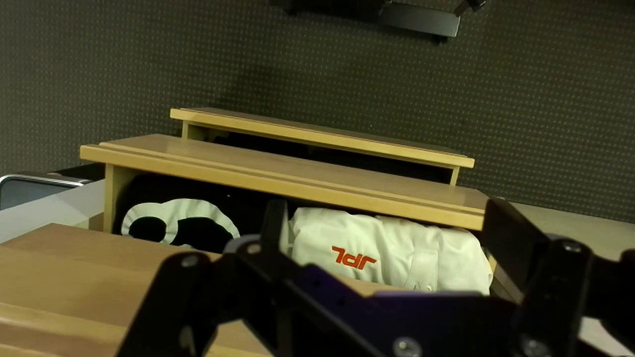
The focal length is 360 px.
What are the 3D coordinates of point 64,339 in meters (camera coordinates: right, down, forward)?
(-0.191, 0.120, 0.273)

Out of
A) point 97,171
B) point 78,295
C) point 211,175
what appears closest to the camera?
point 78,295

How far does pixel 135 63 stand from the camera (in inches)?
56.56

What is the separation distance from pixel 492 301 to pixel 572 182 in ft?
5.46

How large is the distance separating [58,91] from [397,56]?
1358 mm

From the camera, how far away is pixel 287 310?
0.09 meters

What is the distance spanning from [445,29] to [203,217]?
1.15m

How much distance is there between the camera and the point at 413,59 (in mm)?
1383

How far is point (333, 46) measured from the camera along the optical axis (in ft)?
4.55

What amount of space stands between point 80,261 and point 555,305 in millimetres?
428

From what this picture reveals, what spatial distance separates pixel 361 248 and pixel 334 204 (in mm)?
70

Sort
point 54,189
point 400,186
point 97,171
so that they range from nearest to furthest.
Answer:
1. point 400,186
2. point 54,189
3. point 97,171

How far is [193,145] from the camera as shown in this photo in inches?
24.56

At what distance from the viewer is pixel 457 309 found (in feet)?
0.30

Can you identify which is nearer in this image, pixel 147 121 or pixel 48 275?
pixel 48 275

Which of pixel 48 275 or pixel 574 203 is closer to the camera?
pixel 48 275

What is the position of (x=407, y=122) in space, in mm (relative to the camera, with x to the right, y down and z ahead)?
(344, -223, 1433)

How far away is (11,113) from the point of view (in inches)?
59.16

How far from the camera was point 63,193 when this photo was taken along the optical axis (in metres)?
0.68

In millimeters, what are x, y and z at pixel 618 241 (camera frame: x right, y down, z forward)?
(1005, 211, 1226)

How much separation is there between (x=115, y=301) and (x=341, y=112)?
1.20 meters

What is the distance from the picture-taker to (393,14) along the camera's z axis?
1298 millimetres

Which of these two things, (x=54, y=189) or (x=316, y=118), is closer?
(x=54, y=189)
